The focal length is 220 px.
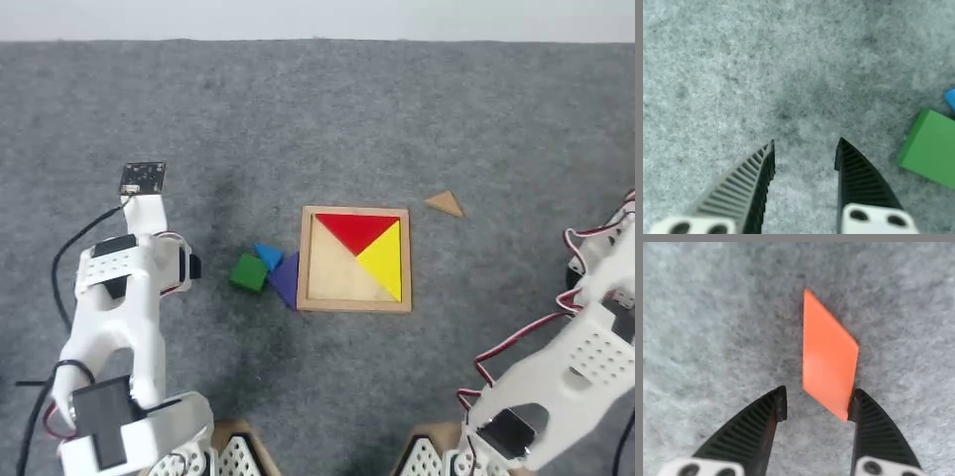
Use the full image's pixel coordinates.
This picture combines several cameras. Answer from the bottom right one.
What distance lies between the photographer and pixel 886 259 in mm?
91

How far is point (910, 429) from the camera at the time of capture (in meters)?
0.138

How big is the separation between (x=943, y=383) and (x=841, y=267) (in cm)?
8.4

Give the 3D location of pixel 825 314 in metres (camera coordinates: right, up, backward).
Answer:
(0.010, 0.020, -0.099)

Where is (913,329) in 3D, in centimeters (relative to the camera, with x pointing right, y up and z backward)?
(5.2, 1.4, -10.6)

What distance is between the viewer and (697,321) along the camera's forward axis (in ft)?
0.354

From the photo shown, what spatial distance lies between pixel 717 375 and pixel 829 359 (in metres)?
0.064

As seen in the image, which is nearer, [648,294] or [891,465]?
[891,465]

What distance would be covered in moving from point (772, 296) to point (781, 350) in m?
0.028

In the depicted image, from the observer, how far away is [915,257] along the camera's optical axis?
90mm

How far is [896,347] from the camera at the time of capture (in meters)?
0.111

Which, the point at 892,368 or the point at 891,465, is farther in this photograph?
the point at 892,368

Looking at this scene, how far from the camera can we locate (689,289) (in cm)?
10.1

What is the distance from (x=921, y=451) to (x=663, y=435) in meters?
0.175

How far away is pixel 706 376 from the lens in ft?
0.407

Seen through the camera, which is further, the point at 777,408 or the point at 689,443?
the point at 689,443

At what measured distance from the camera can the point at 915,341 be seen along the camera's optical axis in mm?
109
